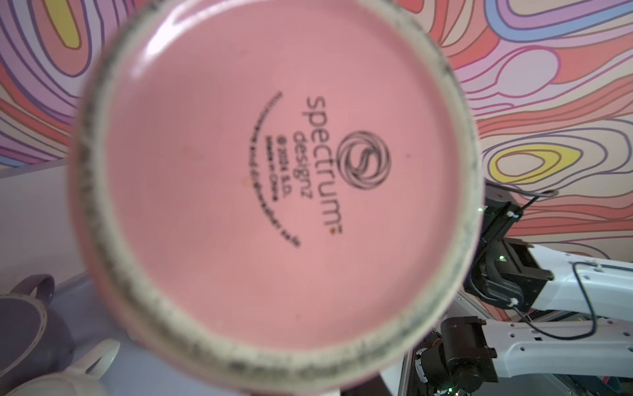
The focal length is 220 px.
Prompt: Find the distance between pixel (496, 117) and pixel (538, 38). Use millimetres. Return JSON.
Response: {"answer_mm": 142}

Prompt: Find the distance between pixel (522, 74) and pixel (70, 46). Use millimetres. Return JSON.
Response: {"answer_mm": 831}

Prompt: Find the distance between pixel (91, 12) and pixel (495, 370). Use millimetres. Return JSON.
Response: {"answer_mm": 834}

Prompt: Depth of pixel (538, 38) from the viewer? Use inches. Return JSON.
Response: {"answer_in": 16.9}

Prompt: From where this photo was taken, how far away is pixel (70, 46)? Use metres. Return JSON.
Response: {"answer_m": 0.359}

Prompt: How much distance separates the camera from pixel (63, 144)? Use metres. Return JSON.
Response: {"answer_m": 0.420}

